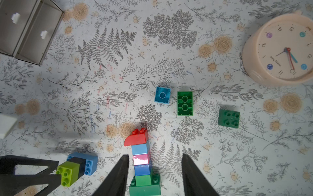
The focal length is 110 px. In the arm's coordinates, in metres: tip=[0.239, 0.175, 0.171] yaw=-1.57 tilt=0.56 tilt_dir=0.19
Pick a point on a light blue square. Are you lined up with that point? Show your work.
Light blue square: at (162, 95)
Going straight down, the gripper lands at: (163, 128)
Gap right in the image ≈ -0.001 m
Gap up in the image ≈ 0.069 m
Image right, in the arm's axes = (cos(yaw), sin(yaw)) = (cos(-1.57), sin(-1.57)) = (0.001, -1.000)
Image up, in the arm's axes = (-sin(yaw), cos(yaw)) = (1.000, 0.001)
Move = gap right × image right + gap up × image up = -0.001 × (0.001, -1.000) + 0.069 × (1.000, 0.001) = (0.069, 0.001) m
New position = tip + move = (0.239, 0.175) + (0.069, 0.001) = (0.308, 0.176) m
Distance to move = √(0.069² + 0.001²) = 0.069 m
Lined up (within 0.02 m)? 0.069 ≥ 0.02, so no
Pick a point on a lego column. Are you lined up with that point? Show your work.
Lego column: at (142, 163)
Going straight down, the gripper lands at: (163, 128)
Gap right in the image ≈ -0.042 m
Gap up in the image ≈ -0.061 m
Image right, in the arm's axes = (cos(yaw), sin(yaw)) = (cos(-1.57), sin(-1.57)) = (0.001, -1.000)
Image up, in the arm's axes = (-sin(yaw), cos(yaw)) = (1.000, 0.001)
Move = gap right × image right + gap up × image up = -0.042 × (0.001, -1.000) + (-0.061) × (1.000, 0.001) = (-0.061, 0.042) m
New position = tip + move = (0.239, 0.175) + (-0.061, 0.042) = (0.178, 0.217) m
Distance to move = √((-0.061)² + 0.042²) = 0.074 m
Lined up (within 0.02 m)? 0.074 ≥ 0.02, so no
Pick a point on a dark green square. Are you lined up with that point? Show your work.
Dark green square: at (229, 117)
Going straight down, the gripper lands at: (163, 128)
Gap right in the image ≈ 0.135 m
Gap up in the image ≈ 0.025 m
Image right, in the arm's axes = (cos(yaw), sin(yaw)) = (cos(-1.57), sin(-1.57)) = (0.001, -1.000)
Image up, in the arm's axes = (-sin(yaw), cos(yaw)) = (1.000, 0.001)
Move = gap right × image right + gap up × image up = 0.135 × (0.001, -1.000) + 0.025 × (1.000, 0.001) = (0.025, -0.135) m
New position = tip + move = (0.239, 0.175) + (0.025, -0.135) = (0.264, 0.040) m
Distance to move = √(0.025² + (-0.135)²) = 0.137 m
Lined up (within 0.02 m)? 0.137 ≥ 0.02, so no
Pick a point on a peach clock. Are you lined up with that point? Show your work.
Peach clock: at (281, 49)
Going straight down, the gripper lands at: (163, 128)
Gap right in the image ≈ 0.228 m
Gap up in the image ≈ 0.150 m
Image right, in the arm's axes = (cos(yaw), sin(yaw)) = (cos(-1.57), sin(-1.57)) = (0.001, -1.000)
Image up, in the arm's axes = (-sin(yaw), cos(yaw)) = (1.000, 0.001)
Move = gap right × image right + gap up × image up = 0.228 × (0.001, -1.000) + 0.150 × (1.000, 0.001) = (0.150, -0.228) m
New position = tip + move = (0.239, 0.175) + (0.150, -0.228) = (0.389, -0.053) m
Distance to move = √(0.150² + (-0.228)²) = 0.273 m
Lined up (within 0.02 m)? 0.273 ≥ 0.02, so no
